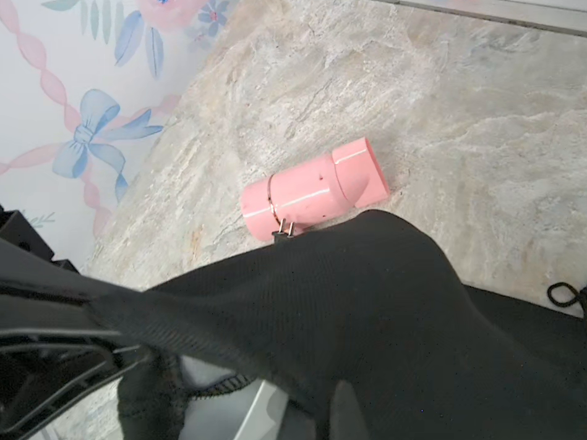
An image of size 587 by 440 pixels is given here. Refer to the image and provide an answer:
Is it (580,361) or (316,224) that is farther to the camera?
(316,224)

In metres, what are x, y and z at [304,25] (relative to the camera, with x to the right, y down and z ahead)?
(0.016, -0.274, 0.597)

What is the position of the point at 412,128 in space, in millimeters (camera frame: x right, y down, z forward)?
(137, -98, 457)

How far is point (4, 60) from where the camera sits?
1.938 ft

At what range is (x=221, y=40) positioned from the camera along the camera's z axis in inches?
27.06

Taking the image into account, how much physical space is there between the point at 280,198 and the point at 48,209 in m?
0.472

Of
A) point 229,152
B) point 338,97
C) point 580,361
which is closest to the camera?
point 580,361

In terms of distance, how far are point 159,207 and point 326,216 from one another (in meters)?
0.308

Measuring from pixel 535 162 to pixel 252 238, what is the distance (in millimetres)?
331

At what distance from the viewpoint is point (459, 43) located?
0.457m

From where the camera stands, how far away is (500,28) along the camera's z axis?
17.21 inches

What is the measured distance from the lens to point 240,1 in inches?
27.06

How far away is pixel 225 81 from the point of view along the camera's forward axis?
0.647 metres

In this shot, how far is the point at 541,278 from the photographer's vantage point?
1.162 feet

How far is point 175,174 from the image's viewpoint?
64.2 cm

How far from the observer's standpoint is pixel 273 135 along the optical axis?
22.25 inches

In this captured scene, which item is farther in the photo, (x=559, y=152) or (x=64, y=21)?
(x=64, y=21)

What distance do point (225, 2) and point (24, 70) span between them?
34.0 cm

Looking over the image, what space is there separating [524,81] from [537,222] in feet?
0.471

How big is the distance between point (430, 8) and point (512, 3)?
10.5 centimetres

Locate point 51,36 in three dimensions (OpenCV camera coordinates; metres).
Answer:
(-0.348, -0.250, 0.610)

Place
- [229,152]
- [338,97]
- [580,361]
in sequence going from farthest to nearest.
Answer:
[229,152]
[338,97]
[580,361]
